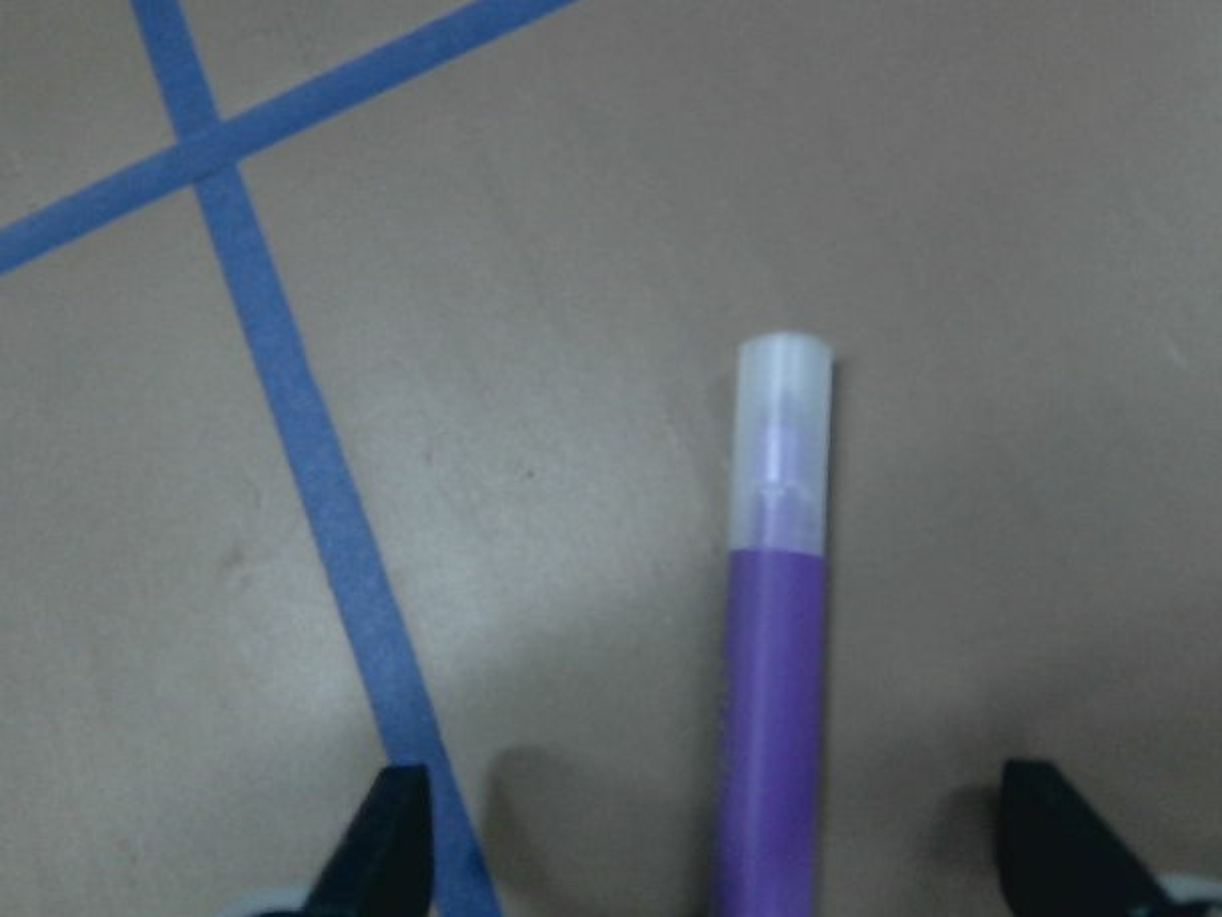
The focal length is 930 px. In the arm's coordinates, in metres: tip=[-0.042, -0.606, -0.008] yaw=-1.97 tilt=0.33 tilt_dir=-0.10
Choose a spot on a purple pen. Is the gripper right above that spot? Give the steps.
Purple pen: at (766, 837)
Going straight down, the gripper lands at: (720, 772)
Error right in the picture ≈ 0.008 m
Error up in the picture ≈ -0.008 m
Picture right, in the arm's axes = (cos(yaw), sin(yaw)) = (cos(-1.97), sin(-1.97)) = (-0.389, -0.921)
Picture up, in the arm's axes = (-sin(yaw), cos(yaw)) = (0.921, -0.389)
Move = error right × picture right + error up × picture up = 0.008 × (-0.389, -0.921) + (-0.008) × (0.921, -0.389) = (-0.010, -0.004) m
Goal = tip + move = (-0.042, -0.606) + (-0.010, -0.004) = (-0.052, -0.610) m
Length of the move = √((-0.010)² + (-0.004)²) = 0.011 m
Lined up (within 0.02 m)? 0.011 < 0.02, so yes
